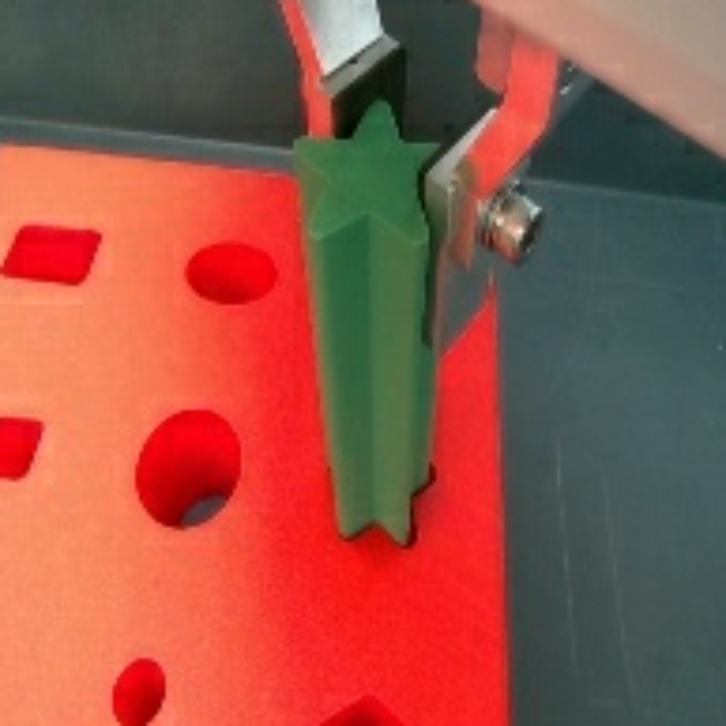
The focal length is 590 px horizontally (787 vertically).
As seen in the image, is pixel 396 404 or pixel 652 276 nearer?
pixel 396 404

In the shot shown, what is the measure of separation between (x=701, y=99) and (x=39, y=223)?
258mm

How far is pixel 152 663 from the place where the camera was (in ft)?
0.569

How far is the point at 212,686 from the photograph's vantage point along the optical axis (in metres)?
0.170

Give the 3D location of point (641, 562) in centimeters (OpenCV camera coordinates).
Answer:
(12.0, 6.4, 24.7)

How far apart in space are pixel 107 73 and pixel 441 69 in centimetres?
19.1

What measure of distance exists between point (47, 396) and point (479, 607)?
0.532ft

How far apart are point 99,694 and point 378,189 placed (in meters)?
0.135

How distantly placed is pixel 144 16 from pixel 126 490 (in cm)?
21.9

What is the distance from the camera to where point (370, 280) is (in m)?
0.128

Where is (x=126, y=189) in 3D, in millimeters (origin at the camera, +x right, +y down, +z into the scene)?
(-105, -58, 264)

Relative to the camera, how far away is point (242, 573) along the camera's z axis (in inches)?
7.32

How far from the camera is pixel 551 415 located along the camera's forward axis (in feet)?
0.917

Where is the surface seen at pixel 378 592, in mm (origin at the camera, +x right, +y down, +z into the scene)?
(5, 55, 185)

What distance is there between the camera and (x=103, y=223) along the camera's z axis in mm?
254

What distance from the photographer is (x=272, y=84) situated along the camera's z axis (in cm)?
33.8

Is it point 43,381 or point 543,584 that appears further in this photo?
point 543,584

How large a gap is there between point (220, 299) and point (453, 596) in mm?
145

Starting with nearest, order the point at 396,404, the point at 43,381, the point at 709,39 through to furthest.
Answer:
1. the point at 709,39
2. the point at 396,404
3. the point at 43,381

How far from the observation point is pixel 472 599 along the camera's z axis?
186mm

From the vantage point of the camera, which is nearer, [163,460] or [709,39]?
[709,39]

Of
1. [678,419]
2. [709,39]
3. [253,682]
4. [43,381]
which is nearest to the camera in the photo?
[709,39]

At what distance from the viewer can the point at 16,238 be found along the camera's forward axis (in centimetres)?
25.0
